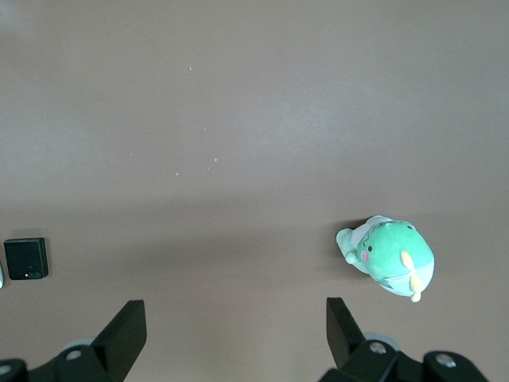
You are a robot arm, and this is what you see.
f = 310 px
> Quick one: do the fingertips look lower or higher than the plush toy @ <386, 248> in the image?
Lower.
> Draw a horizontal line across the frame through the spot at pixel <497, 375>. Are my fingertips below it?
No.
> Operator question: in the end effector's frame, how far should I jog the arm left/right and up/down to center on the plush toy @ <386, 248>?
20.1cm right, 5.4cm down.
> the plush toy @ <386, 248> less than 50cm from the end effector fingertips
Yes.
